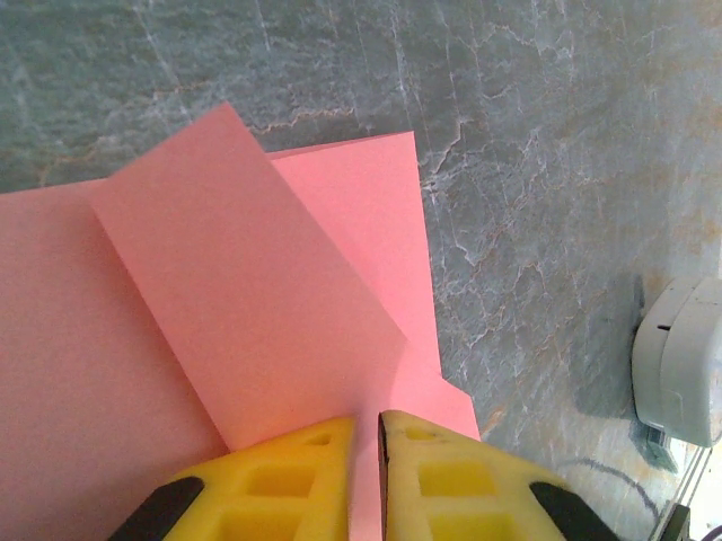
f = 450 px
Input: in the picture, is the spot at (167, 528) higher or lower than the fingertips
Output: lower
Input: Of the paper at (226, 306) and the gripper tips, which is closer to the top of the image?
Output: the paper at (226, 306)
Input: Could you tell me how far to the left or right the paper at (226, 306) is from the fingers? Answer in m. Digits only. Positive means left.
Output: +0.022
